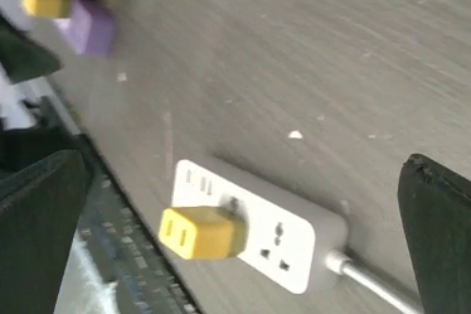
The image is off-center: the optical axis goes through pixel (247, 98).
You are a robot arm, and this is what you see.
Using the camera axes x right, y down, z forward, what are the x, y, z coordinates of the white power strip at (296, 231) in cm?
3.1, 8.3, 34.3

Give the 3D coordinates of the yellow plug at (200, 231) relative to the camera origin, in cm, with the axis convention x right, y down, z forward.
-3.0, 8.6, 35.4

